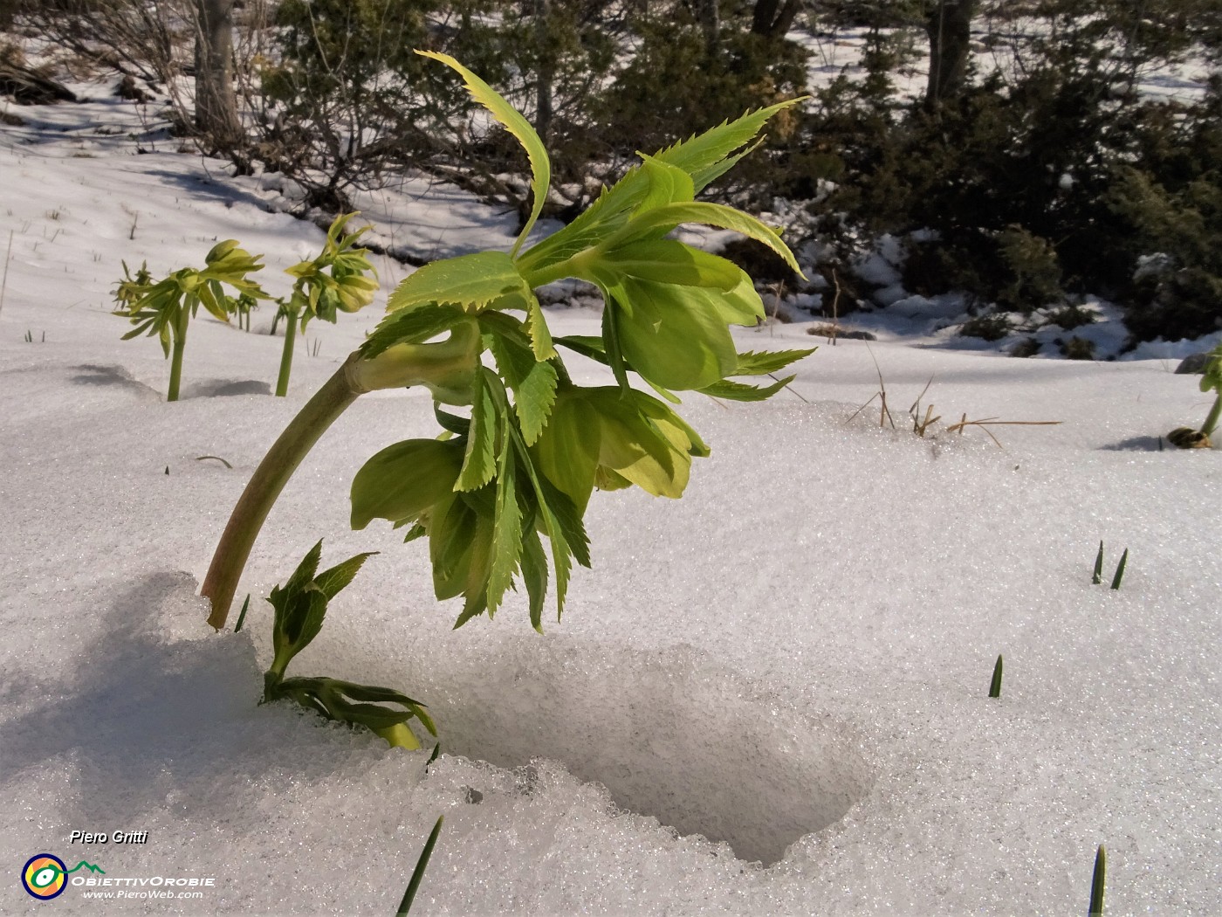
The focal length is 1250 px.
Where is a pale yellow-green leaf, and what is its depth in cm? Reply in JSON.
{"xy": [515, 128], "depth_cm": 29.6}
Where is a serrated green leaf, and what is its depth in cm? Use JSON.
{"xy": [638, 187], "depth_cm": 28.0}
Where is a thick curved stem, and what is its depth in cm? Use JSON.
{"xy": [317, 418], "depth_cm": 32.2}
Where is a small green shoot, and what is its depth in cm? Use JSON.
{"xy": [321, 690], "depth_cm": 35.7}
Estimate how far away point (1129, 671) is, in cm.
43.6
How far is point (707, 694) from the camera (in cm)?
39.9
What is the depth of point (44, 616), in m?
0.39
